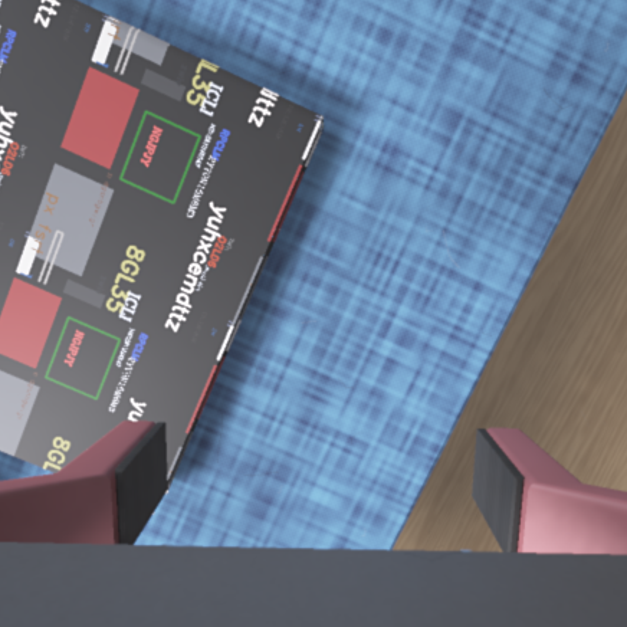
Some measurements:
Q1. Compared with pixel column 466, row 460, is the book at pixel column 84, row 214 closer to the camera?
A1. yes

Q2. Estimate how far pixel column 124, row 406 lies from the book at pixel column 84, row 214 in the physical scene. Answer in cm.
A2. 7

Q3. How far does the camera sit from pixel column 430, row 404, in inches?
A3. 9

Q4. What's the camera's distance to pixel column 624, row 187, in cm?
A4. 110

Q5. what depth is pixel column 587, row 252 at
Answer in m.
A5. 1.12

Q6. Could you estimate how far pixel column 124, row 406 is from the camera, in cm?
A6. 21

